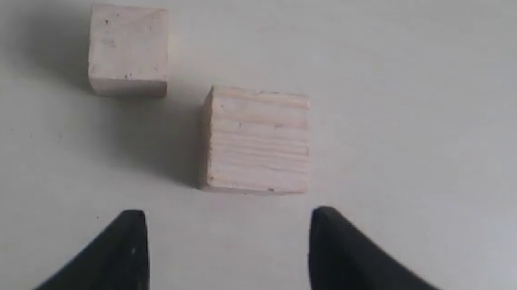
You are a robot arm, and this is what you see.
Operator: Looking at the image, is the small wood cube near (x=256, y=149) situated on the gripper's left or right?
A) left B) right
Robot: B)
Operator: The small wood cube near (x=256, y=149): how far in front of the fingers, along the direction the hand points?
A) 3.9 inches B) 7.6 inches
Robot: A)
